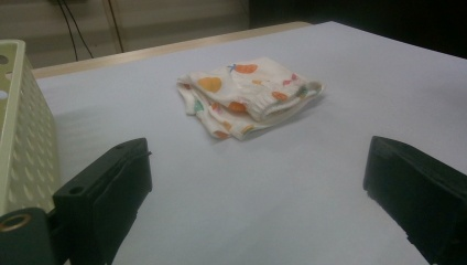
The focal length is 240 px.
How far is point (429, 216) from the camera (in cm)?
6.2
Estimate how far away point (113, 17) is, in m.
1.254
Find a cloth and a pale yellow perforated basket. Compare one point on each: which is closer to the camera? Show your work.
Cloth: at (243, 96), depth ≈ 26.0 cm
Pale yellow perforated basket: at (30, 179), depth ≈ 13.0 cm
Comparison: 13.0 < 26.0
Answer: pale yellow perforated basket
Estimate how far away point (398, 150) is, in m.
0.074
